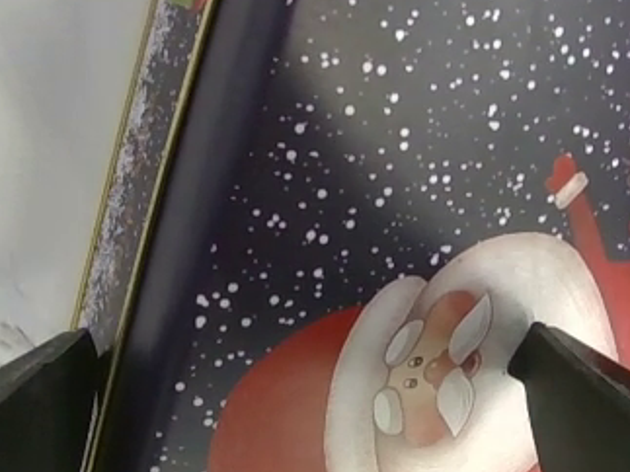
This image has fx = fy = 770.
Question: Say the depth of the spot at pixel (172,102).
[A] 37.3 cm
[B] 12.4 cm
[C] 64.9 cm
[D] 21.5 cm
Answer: [B]

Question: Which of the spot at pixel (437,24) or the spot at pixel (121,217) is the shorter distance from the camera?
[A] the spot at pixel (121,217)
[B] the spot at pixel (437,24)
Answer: [B]

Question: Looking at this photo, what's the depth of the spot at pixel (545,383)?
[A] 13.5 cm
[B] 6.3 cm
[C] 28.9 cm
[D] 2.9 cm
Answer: [A]

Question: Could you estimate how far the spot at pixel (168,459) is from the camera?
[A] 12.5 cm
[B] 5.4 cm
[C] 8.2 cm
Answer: [A]

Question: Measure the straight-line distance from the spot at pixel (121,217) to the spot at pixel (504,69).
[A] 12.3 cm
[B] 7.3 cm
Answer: [B]

